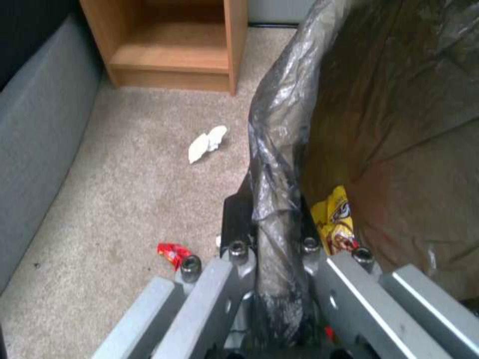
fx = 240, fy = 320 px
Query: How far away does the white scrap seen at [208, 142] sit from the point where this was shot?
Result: Estimated at 25.7 inches.
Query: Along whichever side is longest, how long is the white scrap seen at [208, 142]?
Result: My estimate is 4.3 inches.
